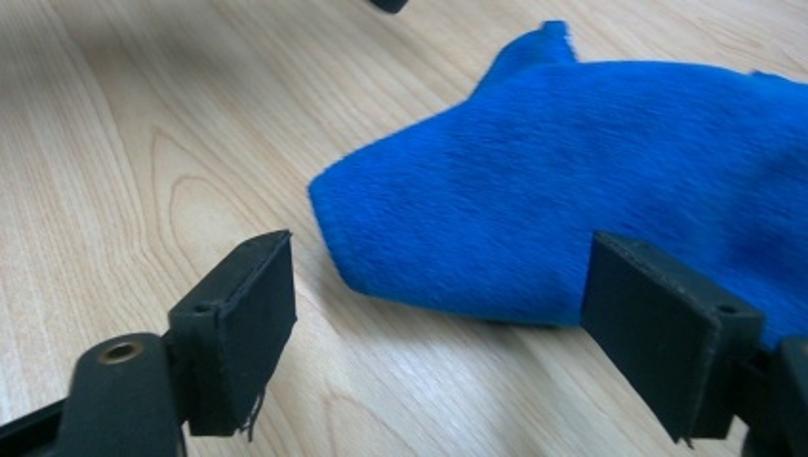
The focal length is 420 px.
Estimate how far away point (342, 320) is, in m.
0.128
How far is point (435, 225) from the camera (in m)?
0.116
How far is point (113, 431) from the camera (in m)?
0.047
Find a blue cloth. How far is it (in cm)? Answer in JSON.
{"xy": [648, 151], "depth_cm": 11.2}
